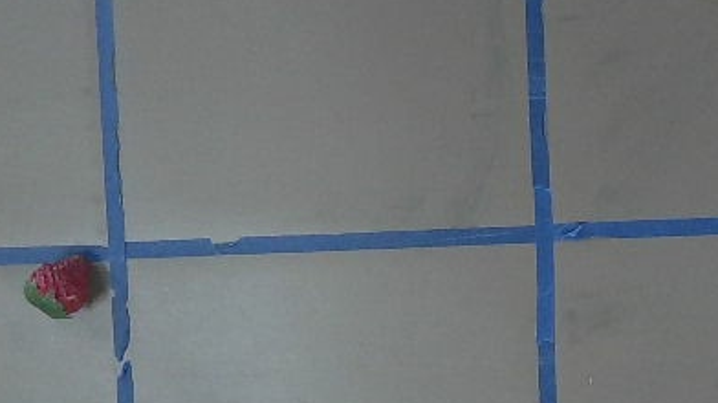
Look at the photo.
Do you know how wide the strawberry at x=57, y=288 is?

3.6 cm

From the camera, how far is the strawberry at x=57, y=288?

45.8 cm

